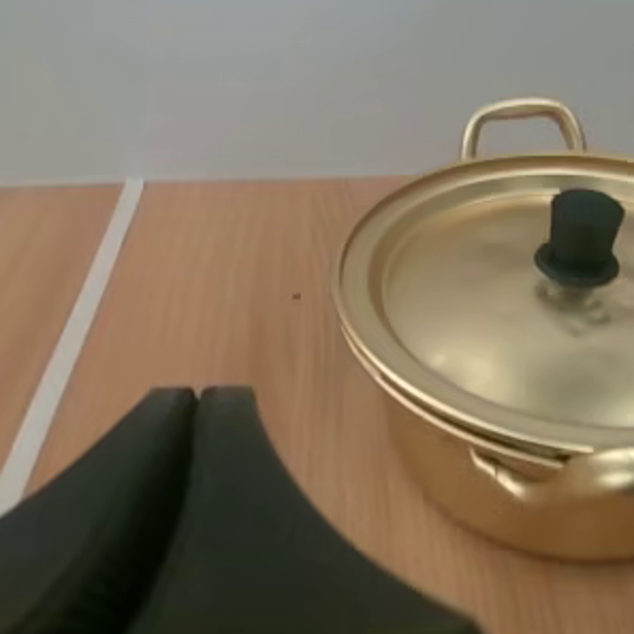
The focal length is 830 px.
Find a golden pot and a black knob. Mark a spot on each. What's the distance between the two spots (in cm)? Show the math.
Golden pot: pixel (600, 338), depth ≈ 25.8 cm
Black knob: pixel (577, 259), depth ≈ 27.9 cm
Gap in the image plane ≈ 2.4 cm
Depth gap = 27.9 − 25.8 = 2.1 cm
Distance = √(gap in the image plane² + depth gap²) = √(2.4² + 2.1²) = 3.2 cm
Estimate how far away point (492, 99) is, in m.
0.47
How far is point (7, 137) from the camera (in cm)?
50.6
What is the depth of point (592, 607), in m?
0.26
